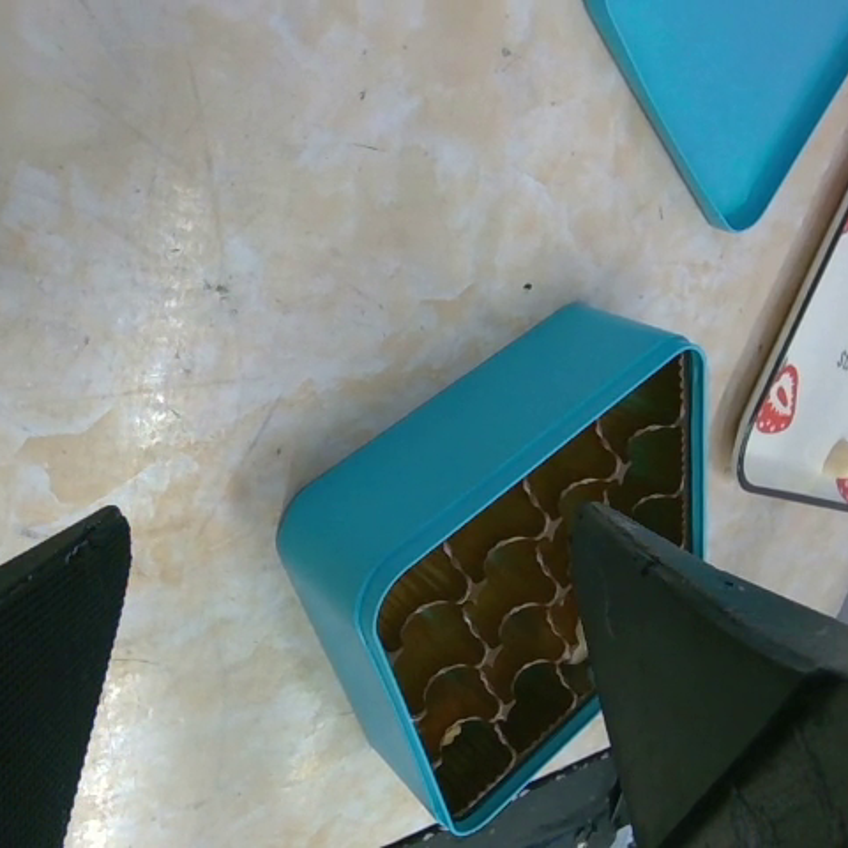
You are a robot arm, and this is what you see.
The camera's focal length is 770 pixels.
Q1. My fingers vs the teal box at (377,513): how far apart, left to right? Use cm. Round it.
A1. Around 1 centimetre to the right.

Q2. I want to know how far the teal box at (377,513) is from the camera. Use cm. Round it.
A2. About 27 centimetres from the camera.

